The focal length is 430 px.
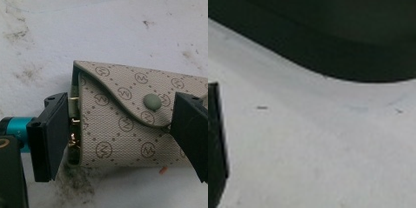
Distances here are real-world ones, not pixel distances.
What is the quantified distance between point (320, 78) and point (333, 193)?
3.01 inches

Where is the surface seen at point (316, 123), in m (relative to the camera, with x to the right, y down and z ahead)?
(0.003, 0.011, 0.228)

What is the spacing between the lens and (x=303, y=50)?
0.812ft

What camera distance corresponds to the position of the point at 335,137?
22.3 cm

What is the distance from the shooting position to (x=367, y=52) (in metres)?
0.234

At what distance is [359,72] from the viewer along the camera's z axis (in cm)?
24.5

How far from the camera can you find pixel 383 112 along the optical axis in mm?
236

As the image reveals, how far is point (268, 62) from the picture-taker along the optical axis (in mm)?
258

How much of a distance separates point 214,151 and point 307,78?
14.6cm

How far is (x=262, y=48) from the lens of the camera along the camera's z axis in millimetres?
266

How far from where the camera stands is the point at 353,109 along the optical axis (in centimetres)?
23.6

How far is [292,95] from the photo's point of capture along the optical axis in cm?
24.0

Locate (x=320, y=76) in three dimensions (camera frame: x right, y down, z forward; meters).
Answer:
(0.005, -0.016, 0.253)

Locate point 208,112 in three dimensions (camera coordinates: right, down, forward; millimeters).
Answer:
(-24, 2, 106)
